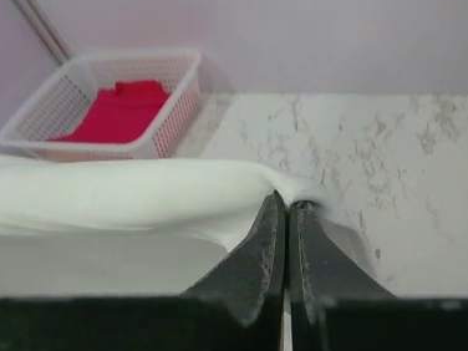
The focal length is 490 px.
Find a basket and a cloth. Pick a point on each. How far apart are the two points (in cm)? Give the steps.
Basket: at (55, 108), depth ~ 98.7 cm
Cloth: at (121, 113), depth ~ 95.5 cm
Difference in the image plane ~ 14.8 cm
Depth difference = 98.7 - 95.5 = 3.2 cm
Distance = sqrt(difference in the image plane**2 + depth difference**2) = sqrt(14.8**2 + 3.2**2) = 15.1 cm
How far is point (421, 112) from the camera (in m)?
0.796
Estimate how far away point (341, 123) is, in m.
0.827
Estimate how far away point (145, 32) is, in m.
0.929
